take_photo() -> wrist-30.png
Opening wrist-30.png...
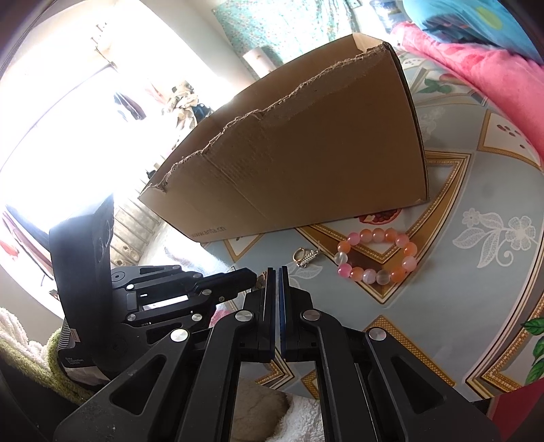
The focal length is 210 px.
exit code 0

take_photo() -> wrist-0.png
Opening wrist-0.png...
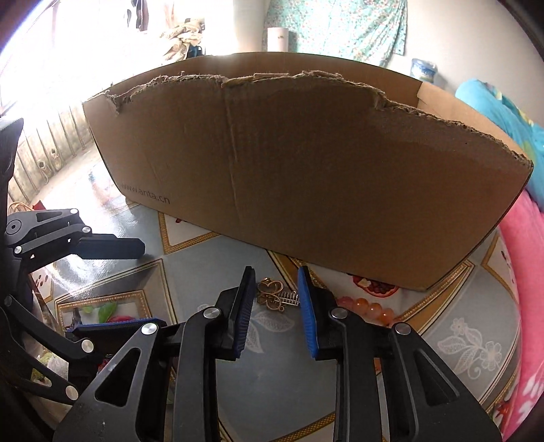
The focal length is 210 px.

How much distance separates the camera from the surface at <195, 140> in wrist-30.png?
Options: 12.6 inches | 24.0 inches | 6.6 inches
12.6 inches

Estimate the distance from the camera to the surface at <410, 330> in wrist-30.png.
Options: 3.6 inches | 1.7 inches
3.6 inches

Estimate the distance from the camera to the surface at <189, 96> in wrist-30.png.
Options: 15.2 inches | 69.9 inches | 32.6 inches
69.9 inches

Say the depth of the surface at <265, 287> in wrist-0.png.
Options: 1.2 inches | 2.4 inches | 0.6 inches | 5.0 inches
5.0 inches

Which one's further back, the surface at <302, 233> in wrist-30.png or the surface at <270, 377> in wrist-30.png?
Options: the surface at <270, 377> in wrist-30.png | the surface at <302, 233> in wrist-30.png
the surface at <302, 233> in wrist-30.png

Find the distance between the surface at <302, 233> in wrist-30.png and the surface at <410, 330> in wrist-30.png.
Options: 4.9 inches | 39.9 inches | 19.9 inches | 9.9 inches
4.9 inches

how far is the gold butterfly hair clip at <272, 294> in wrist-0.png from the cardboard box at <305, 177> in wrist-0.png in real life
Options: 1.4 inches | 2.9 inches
2.9 inches

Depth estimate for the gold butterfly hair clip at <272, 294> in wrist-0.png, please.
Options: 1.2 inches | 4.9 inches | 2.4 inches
4.9 inches

